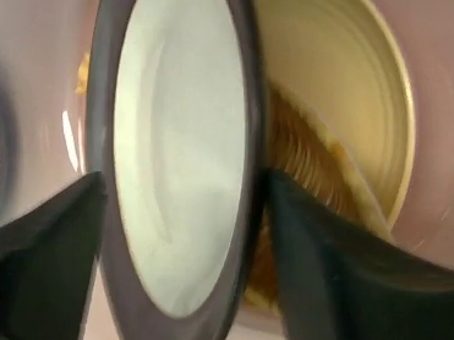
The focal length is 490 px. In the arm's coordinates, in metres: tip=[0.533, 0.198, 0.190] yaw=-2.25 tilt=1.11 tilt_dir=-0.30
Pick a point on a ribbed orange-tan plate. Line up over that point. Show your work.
Ribbed orange-tan plate: pixel (297, 158)
Where the gripper would land: (357, 174)
Offset right in the image ≈ 0.011 m (measured parallel to the ground, though from here the point appears left of the landing spot)
Offset up in the image ≈ 0.007 m
Image right, in the arm's axes = (cos(yaw), sin(yaw)) = (cos(-2.25), sin(-2.25)) = (-0.628, -0.778)
Image up, in the arm's axes = (-sin(yaw), cos(yaw)) = (0.778, -0.628)
Move = offset right × image right + offset up × image up = 0.011 × (-0.628, -0.778) + 0.007 × (0.778, -0.628) = (-0.001, -0.013) m
Goal = tip + move = (0.533, 0.198) + (-0.001, -0.013) = (0.532, 0.185) m
Distance to move = √((-0.001)² + (-0.013)²) = 0.013 m
Lined up before moving (within 0.02 m)? 0.013 < 0.02, so yes
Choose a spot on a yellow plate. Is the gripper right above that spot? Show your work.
Yellow plate: pixel (346, 54)
Where the gripper would land: (357, 174)
Offset right in the image ≈ 0.009 m (measured parallel to the ground, though from here the point appears left of the landing spot)
Offset up in the image ≈ 0.061 m
Image right, in the arm's axes = (cos(yaw), sin(yaw)) = (cos(-2.25), sin(-2.25)) = (-0.628, -0.778)
Image up, in the arm's axes = (-sin(yaw), cos(yaw)) = (0.778, -0.628)
Move = offset right × image right + offset up × image up = 0.009 × (-0.628, -0.778) + 0.061 × (0.778, -0.628) = (0.042, -0.045) m
Goal = tip + move = (0.533, 0.198) + (0.042, -0.045) = (0.575, 0.153) m
Distance to move = √(0.042² + (-0.045)²) = 0.062 m
Lined up (within 0.02 m)? 0.062 ≥ 0.02, so no
